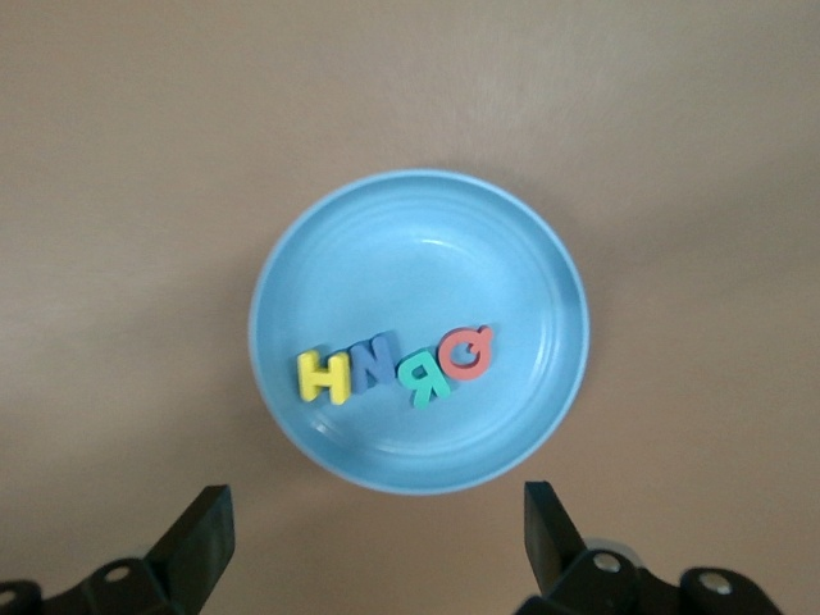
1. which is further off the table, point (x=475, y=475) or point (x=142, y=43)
Point (x=475, y=475).
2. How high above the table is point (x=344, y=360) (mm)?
17mm.
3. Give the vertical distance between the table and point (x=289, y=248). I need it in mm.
22mm.
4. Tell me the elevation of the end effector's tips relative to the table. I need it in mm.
159mm.
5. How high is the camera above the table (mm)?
304mm.
